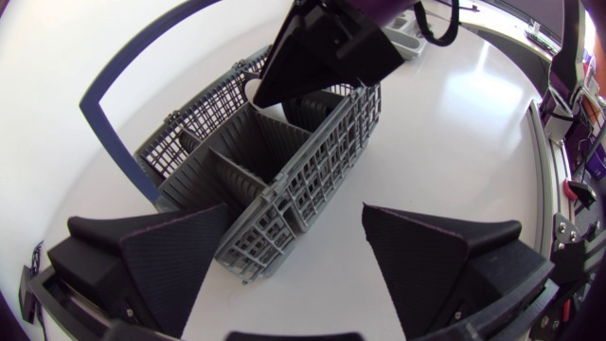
Quick one: depth of the spot at pixel (305, 272)?
Options: 190 mm | 58 mm | 106 mm
190 mm
For this photo, is the spot at pixel (291, 91) or the spot at pixel (151, 107) closer to the camera?
Options: the spot at pixel (291, 91) | the spot at pixel (151, 107)
the spot at pixel (291, 91)
How much is the distance from the spot at pixel (342, 303) to the spot at pixel (151, 107)?
Options: 601 mm | 364 mm
601 mm
